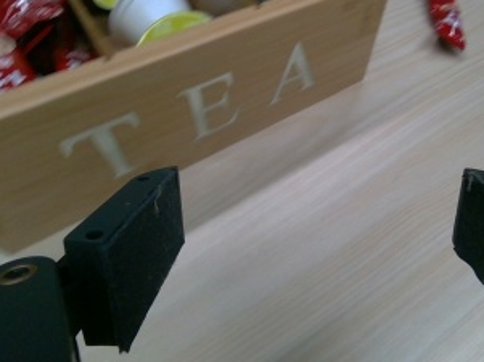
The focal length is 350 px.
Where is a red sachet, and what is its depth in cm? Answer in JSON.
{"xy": [444, 12], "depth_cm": 27.5}
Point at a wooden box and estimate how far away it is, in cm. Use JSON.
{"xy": [137, 113], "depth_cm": 15.0}
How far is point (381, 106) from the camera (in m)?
0.23
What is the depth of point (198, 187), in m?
0.19
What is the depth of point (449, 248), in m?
0.18
